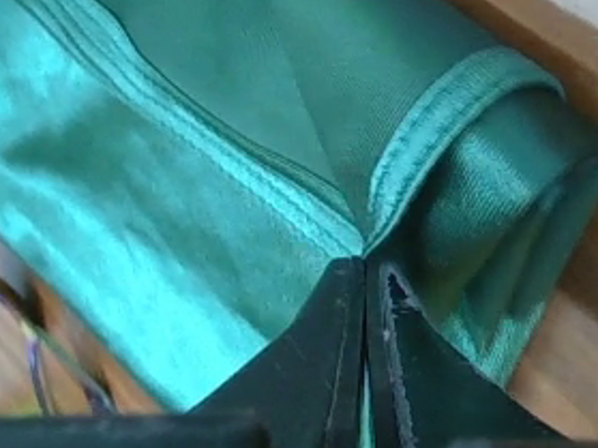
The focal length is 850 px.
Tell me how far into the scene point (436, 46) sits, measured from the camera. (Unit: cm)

13.0cm

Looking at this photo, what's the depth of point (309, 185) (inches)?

7.1in

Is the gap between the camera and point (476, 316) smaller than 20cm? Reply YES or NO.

YES

